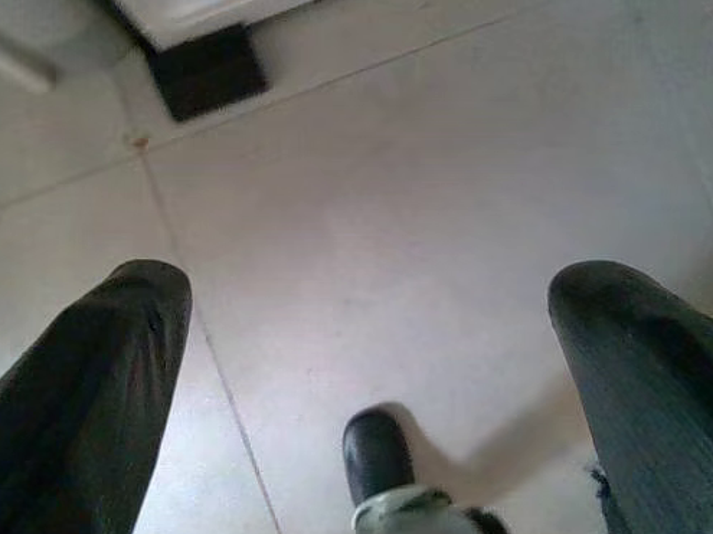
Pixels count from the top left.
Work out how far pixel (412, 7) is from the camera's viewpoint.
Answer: 25.2 in
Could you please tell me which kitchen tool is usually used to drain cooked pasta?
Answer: A colander.
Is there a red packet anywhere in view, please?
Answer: No, there isn't.
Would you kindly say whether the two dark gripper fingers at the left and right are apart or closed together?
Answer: They are apart.
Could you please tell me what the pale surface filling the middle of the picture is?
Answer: It is a pale tiled floor.
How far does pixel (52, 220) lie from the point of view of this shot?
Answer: 25.1 in
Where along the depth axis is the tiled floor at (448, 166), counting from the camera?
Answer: 25.4 in
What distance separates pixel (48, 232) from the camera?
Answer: 25.1 in
